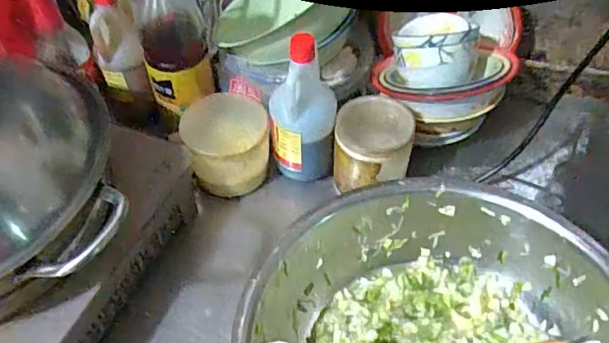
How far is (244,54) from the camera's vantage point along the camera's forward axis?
0.712m

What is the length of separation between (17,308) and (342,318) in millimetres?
342

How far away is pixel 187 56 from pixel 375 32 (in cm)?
29.2

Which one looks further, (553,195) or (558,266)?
(553,195)

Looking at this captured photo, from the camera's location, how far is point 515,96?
0.808m

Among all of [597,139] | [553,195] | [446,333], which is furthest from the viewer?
[597,139]

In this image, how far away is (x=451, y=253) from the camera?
64.5 centimetres

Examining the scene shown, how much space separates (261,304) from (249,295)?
1.5 cm

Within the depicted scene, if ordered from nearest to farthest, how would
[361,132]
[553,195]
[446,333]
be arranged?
[446,333] < [361,132] < [553,195]

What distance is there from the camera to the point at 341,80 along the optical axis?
0.766 metres

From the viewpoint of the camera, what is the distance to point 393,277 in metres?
0.639

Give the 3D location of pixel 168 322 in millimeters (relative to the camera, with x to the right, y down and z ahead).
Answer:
(-162, 179, 630)

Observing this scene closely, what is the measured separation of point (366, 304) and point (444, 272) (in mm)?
104

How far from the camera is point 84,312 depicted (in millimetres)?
531

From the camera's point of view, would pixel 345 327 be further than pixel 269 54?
No

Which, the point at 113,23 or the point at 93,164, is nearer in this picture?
the point at 93,164

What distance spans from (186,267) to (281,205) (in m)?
0.157

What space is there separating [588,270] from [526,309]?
9.4cm

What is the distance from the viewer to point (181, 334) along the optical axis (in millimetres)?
631

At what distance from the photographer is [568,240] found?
0.546 m

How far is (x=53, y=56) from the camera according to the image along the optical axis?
27.58 inches

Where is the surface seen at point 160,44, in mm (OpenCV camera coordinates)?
(-178, -156, 652)

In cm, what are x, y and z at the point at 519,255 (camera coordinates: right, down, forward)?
(24.3, 9.5, 59.6)
